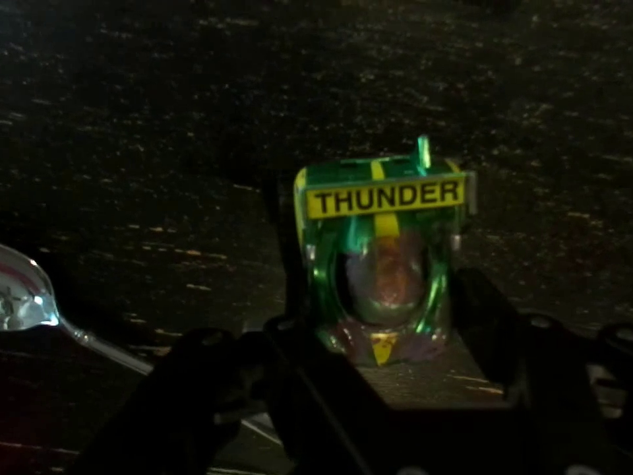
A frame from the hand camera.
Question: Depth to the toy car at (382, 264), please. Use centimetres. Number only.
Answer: 14.8

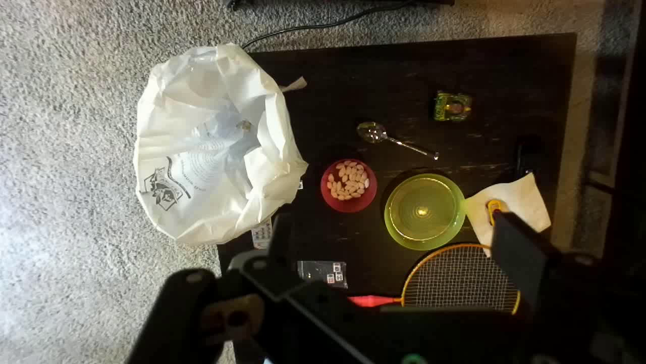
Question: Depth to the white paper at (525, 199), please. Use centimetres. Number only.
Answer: 84.7

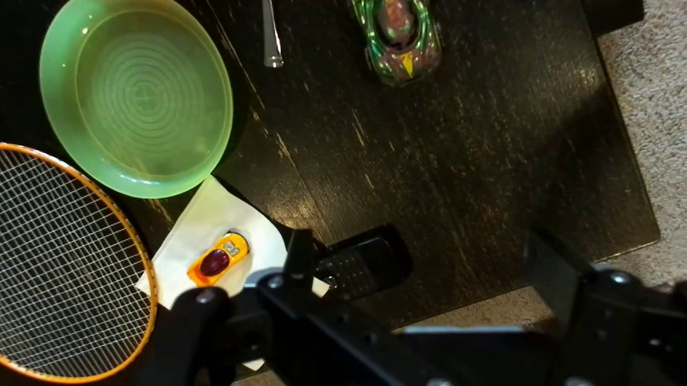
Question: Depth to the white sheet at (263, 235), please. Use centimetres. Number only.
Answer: 39.6

